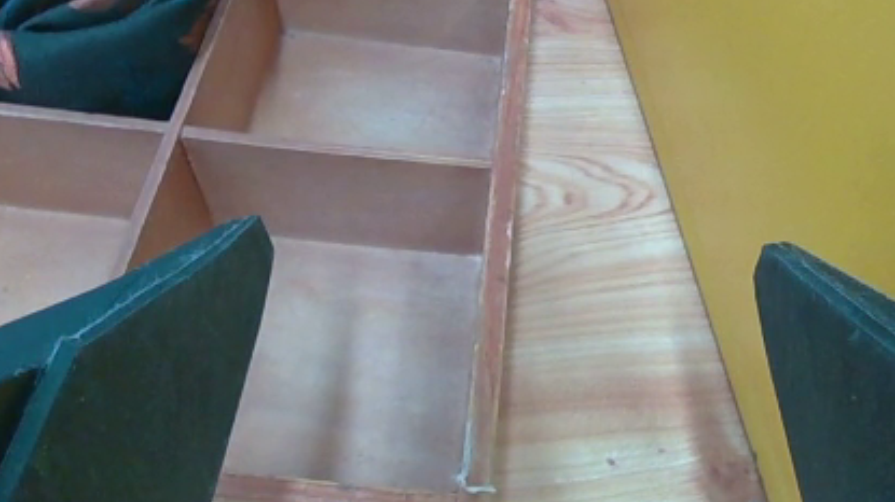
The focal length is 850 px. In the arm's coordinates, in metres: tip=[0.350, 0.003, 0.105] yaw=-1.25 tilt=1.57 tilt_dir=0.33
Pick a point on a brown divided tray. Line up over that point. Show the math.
Brown divided tray: at (352, 104)
Spot straight below the gripper: (499, 362)
Offset right in the picture ~ -0.052 m
Offset up in the picture ~ 0.110 m
Picture right, in the arm's axes = (cos(yaw), sin(yaw)) = (cos(-1.25), sin(-1.25)) = (0.315, -0.949)
Picture up, in the arm's axes = (-sin(yaw), cos(yaw)) = (0.949, 0.315)
Move = offset right * picture right + offset up * picture up = -0.052 * (0.315, -0.949) + 0.110 * (0.949, 0.315) = (0.088, 0.084) m
New position = tip + move = (0.350, 0.003) + (0.088, 0.084) = (0.438, 0.087) m
Distance to move = sqrt(0.088**2 + 0.084**2) = 0.122 m
Lined up already (within 0.02 m)? 0.122 >= 0.02, so no
